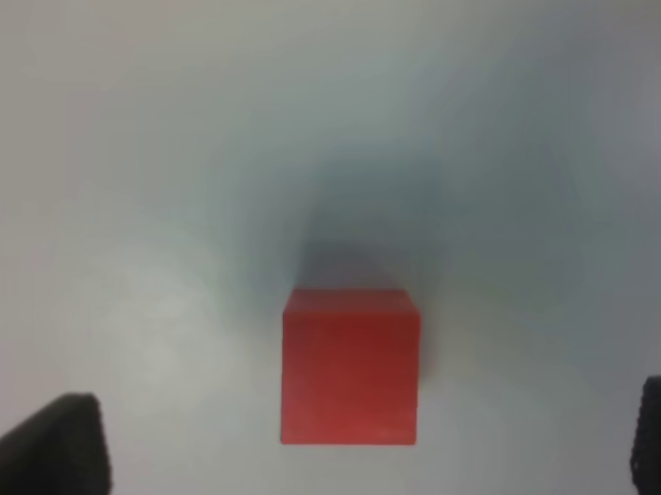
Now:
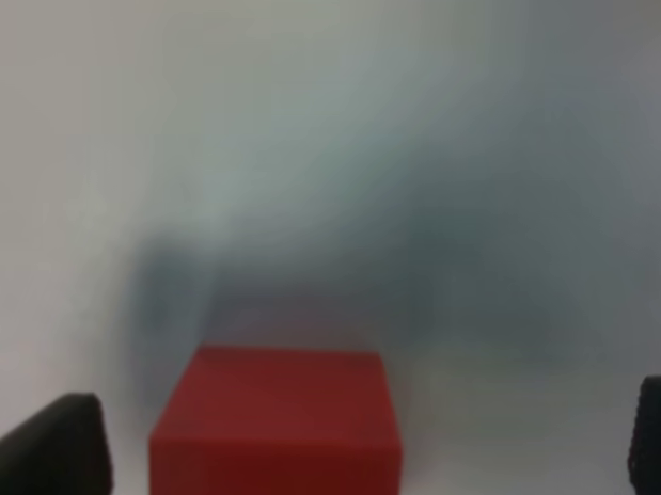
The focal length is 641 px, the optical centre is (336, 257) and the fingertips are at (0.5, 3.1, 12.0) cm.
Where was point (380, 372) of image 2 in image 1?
[404, 298]
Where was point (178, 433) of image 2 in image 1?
[297, 310]
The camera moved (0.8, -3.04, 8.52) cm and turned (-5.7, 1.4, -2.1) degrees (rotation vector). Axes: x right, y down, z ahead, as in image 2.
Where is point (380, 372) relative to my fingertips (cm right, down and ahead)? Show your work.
Match in image 1: (404, 298)
Lens distortion: small
Corrected for the turn = (404, 298) rotated by (5.7, -1.4, 2.1) degrees = (388, 236)
Shift in y = 236 − 372 = -136 px
Pixels from centre = 236 − 257 = -21 px
Depth = (focal length × move down − pixels from centre × move ahead) / shift = (641 × (-3.04) − (-21) × 8.52) / (-136) = (-1948.64 − (-178.92)) / (-136) = -1769.72 / (-136) = 13.0 cm
Right of the camera = (x − centre x) × depth / focal length = (380 − 336) × 13.0 / 641 = 0.9 cm
Down from the camera = (y − centre y) × depth / focal length = (372 − 257) × 13.0 / 641 = 2.3 cm
Offset = (right, down, depth) − fingertips = (0.9, 2.3, 13.0) − (0.5, 3.1, 12.0) = (0.4, -0.8, 1.0) cm
Is that point where the fingertips would close? maybe
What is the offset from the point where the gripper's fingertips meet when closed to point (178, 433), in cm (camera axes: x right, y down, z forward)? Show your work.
Match in image 1: (297, 310)
Lens distortion: small
Corrected for the turn = (297, 310) rotated by (5.7, -1.4, 2.1) degrees = (281, 244)
Shift in y = 244 − 433 = -189 px
Pixels from centre = 244 − 257 = -13 px
Depth = (focal length × move down − pixels from centre × move ahead) / shift = (641 × (-3.04) − (-13) × 8.52) / (-189) = (-1948.64 − (-110.76)) / (-189) = -1837.88 / (-189) = 9.7 cm
Right of the camera = (x − centre x) × depth / focal length = (178 − 336) × 9.7 / 641 = -2.4 cm
Down from the camera = (y − centre y) × depth / focal length = (433 − 257) × 9.7 / 641 = 2.7 cm
Offset = (right, down, depth) − fingertips = (-2.4, 2.7, 9.7) − (0.5, 3.1, 12.0) = (-2.9, -0.4, -2.3) cm
Is that point where the fingertips would close? maybe
